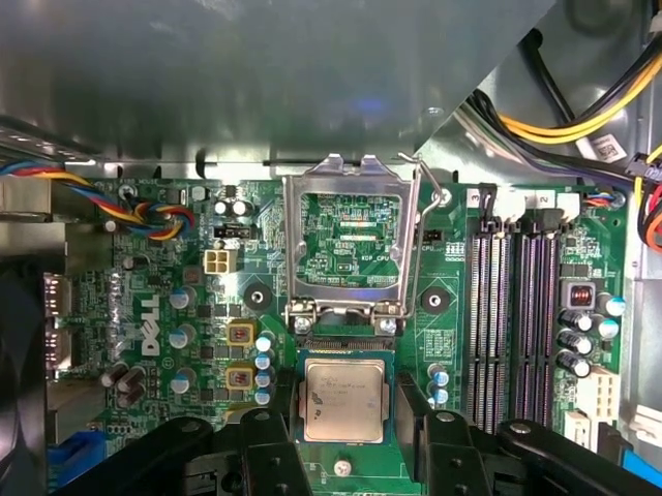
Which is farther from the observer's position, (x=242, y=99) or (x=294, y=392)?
(x=294, y=392)

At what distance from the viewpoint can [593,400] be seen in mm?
163

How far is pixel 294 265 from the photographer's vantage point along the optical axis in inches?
6.69

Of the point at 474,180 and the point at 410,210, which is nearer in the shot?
the point at 410,210

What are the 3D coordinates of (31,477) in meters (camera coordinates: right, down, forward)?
(-0.091, 0.068, 0.124)

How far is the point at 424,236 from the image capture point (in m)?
0.17

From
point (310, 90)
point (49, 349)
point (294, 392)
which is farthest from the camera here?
point (49, 349)

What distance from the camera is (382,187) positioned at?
0.475 ft

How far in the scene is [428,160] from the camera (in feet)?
0.59

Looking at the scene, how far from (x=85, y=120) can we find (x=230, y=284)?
0.08 metres

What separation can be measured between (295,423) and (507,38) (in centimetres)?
12.6

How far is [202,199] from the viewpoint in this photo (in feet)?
0.56

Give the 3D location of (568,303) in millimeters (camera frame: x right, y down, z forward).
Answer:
(97, 19, 165)

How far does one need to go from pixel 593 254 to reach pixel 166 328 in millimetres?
184

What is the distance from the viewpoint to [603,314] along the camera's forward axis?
0.17m

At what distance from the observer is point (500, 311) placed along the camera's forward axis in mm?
170

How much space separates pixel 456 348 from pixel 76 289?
0.16m

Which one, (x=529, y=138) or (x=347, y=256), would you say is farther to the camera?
(x=347, y=256)

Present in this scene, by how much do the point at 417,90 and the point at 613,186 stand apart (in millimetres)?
126

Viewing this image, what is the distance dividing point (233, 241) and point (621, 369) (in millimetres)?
181

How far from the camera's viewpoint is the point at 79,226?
152mm

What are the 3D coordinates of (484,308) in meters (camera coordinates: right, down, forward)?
(0.065, 0.022, 0.171)

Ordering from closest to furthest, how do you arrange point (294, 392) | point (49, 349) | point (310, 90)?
point (310, 90), point (294, 392), point (49, 349)
